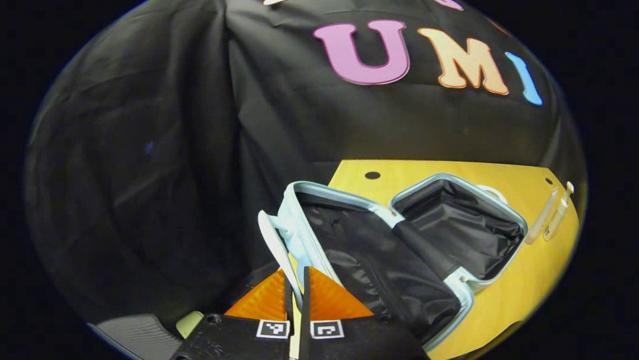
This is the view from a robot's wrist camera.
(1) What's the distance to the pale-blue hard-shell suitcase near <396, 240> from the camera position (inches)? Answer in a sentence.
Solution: The pale-blue hard-shell suitcase near <396, 240> lies at roughly 12.1 in from the camera.
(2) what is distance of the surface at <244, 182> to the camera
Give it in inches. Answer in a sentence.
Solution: The surface at <244, 182> lies at roughly 31.8 in from the camera.
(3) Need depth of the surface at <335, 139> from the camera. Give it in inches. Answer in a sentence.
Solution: From the look of it, the surface at <335, 139> is 30.3 in from the camera.
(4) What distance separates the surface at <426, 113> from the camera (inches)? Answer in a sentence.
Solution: The camera sees the surface at <426, 113> at a depth of 22.6 in.
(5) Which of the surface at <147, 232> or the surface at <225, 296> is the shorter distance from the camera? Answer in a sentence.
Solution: Looking at the surface at <147, 232> and the surface at <225, 296>, the camera sits closer to the surface at <147, 232>.
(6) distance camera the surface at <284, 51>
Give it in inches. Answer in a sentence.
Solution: Relative to the camera, the surface at <284, 51> sits at a depth of 23.2 in.
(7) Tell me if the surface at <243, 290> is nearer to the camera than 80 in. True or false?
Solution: True
